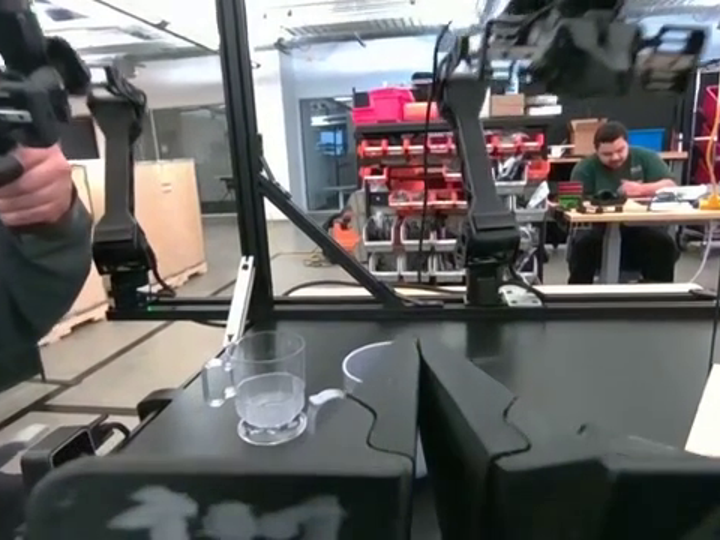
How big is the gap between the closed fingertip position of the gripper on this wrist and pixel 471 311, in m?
0.632

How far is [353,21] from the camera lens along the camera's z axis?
445.4 cm

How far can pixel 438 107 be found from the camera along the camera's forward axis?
79.1cm

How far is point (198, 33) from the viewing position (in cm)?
427.0

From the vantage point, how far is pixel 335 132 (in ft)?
15.702

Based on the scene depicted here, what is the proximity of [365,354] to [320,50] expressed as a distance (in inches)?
189.30

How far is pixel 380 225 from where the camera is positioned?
2247mm

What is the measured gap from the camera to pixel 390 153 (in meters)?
2.147

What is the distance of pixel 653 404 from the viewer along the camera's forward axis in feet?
1.532

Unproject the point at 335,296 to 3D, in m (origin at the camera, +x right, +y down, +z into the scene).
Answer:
(-0.041, 0.044, 0.812)

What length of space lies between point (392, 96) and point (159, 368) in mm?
1772

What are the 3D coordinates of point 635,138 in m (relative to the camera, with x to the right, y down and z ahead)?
(2.012, -0.959, 3.502)

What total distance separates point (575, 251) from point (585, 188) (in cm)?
35.9

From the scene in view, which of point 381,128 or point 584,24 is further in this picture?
point 381,128

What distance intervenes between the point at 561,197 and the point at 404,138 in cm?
83.9

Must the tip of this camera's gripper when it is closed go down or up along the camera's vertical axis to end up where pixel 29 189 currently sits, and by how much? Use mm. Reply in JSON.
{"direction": "up", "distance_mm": 82}

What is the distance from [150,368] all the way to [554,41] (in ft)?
8.373

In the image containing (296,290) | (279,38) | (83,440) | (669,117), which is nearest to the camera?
(83,440)

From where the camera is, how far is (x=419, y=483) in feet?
1.258

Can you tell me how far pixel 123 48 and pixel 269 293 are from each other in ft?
15.203

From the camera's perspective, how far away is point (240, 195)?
72.1 cm

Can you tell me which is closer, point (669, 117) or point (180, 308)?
point (180, 308)

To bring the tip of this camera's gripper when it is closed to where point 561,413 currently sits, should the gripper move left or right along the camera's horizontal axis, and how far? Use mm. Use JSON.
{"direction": "right", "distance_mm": 182}

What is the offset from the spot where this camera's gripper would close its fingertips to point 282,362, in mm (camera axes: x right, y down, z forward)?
(-79, 61, 315)

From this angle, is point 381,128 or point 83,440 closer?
point 83,440

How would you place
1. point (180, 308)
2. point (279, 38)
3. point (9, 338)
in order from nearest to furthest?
1. point (9, 338)
2. point (180, 308)
3. point (279, 38)

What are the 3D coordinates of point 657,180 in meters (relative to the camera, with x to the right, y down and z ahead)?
(1.456, -0.436, 2.340)
